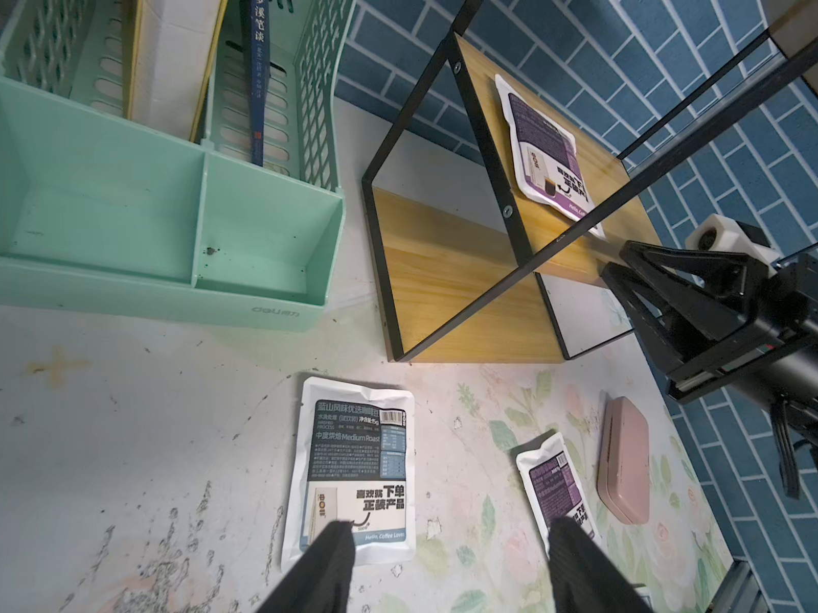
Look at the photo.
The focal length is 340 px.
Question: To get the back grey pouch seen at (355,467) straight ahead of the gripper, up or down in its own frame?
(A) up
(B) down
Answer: B

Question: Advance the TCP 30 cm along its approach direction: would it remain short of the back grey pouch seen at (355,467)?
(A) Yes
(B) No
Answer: B

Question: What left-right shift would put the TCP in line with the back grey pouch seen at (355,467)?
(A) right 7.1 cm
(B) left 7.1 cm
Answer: B

